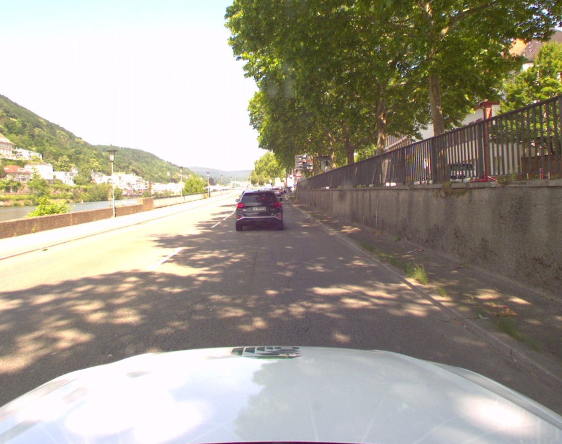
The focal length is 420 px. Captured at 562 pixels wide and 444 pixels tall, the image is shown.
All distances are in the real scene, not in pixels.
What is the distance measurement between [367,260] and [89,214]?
1827cm

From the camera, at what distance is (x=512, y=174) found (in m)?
6.11

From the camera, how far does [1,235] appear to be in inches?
585

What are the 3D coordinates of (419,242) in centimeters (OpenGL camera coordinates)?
(309, -44, -967)

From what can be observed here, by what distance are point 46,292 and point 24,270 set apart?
8.91 ft

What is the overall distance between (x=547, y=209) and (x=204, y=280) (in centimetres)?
507

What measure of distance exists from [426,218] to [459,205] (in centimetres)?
162

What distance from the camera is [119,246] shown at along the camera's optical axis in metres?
12.0

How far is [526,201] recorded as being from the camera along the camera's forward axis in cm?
568

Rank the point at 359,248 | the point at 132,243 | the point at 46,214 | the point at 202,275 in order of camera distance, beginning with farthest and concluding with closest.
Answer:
the point at 46,214 > the point at 132,243 > the point at 359,248 > the point at 202,275

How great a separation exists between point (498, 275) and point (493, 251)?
37 centimetres

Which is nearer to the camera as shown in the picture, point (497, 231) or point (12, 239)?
point (497, 231)

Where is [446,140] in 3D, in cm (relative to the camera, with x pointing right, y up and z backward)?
(325, 160, -834)

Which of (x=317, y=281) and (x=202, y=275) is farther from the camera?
(x=202, y=275)

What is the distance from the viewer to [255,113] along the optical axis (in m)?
45.5

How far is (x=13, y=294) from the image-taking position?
6.40 m

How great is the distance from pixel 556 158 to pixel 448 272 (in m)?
2.44

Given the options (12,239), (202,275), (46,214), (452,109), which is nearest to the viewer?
(202,275)

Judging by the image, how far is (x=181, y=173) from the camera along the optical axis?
46.3 m

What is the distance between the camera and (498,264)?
6.47m

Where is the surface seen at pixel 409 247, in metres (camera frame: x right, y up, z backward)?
(2.92, -0.55, -9.85)

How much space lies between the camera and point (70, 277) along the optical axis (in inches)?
301
